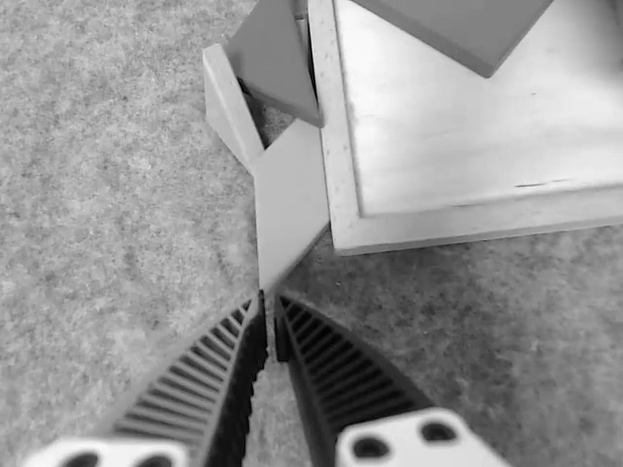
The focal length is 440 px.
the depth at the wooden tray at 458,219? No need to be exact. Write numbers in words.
Thirteen centimetres
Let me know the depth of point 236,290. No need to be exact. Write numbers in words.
Fourteen centimetres
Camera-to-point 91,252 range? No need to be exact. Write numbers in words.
Fifteen centimetres
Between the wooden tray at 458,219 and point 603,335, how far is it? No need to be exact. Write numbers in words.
Five centimetres
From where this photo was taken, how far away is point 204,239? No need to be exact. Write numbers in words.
Fifteen centimetres
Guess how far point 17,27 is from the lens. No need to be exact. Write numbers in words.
Eighteen centimetres
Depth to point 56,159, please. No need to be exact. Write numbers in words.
Sixteen centimetres
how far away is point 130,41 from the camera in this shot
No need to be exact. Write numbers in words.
Seventeen centimetres
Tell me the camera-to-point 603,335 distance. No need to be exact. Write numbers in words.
Thirteen centimetres
